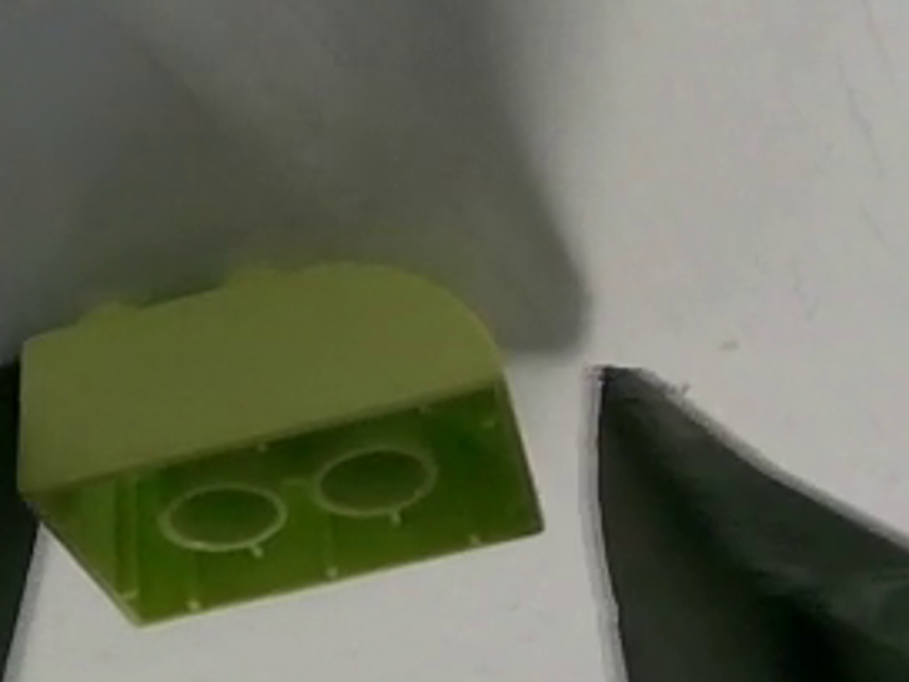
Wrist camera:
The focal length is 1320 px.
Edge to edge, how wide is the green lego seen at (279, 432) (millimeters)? Approx. 47mm.
